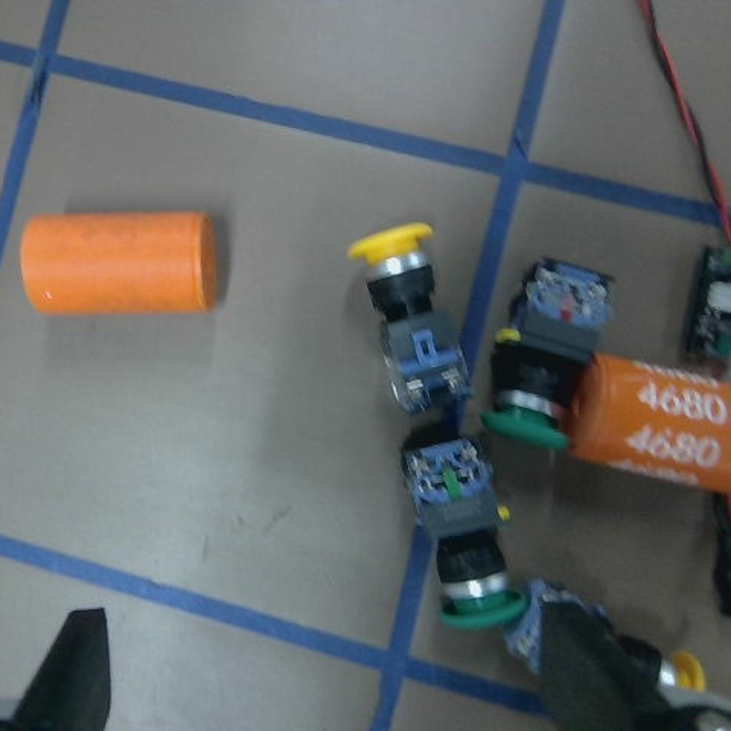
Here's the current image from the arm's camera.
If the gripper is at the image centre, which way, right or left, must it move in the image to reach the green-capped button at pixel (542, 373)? Right.
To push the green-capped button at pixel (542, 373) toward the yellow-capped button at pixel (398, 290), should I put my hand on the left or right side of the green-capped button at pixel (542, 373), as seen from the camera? Right.
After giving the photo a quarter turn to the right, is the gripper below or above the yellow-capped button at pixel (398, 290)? Above.
